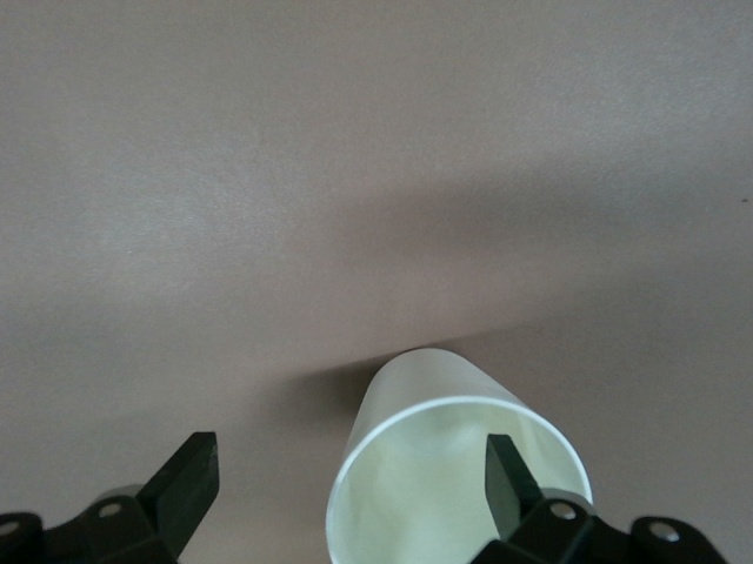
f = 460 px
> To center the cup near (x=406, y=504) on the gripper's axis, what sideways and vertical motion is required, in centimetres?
right 2.1 centimetres, down 2.7 centimetres
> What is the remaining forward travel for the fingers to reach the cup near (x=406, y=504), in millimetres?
about 17 millimetres
